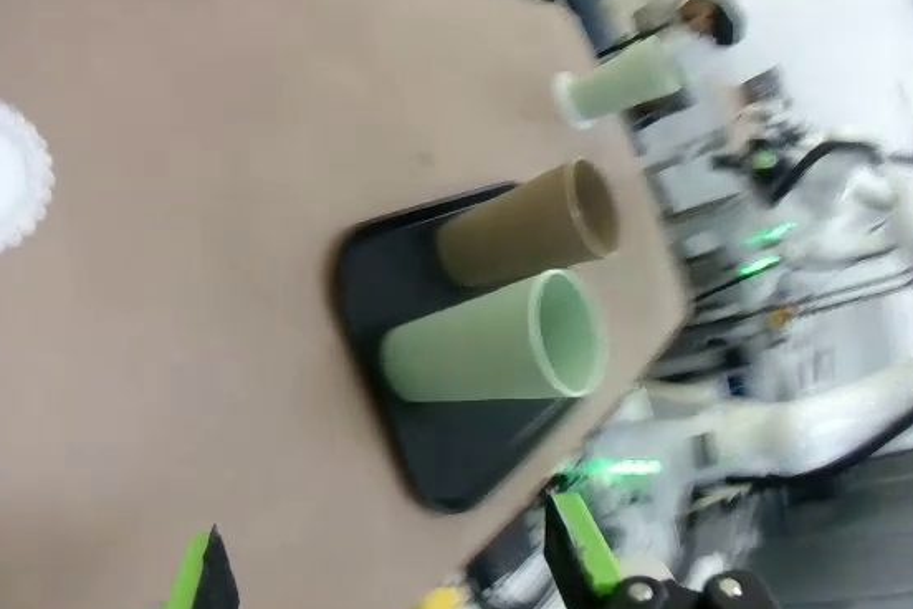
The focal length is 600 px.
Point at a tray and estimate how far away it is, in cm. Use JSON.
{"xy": [454, 447], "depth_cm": 51.7}
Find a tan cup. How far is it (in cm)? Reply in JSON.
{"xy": [558, 220], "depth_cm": 45.0}
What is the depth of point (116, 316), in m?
0.346
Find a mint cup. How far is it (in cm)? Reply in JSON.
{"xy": [525, 340], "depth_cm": 36.7}
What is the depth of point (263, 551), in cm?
37.8
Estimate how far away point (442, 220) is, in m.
0.574
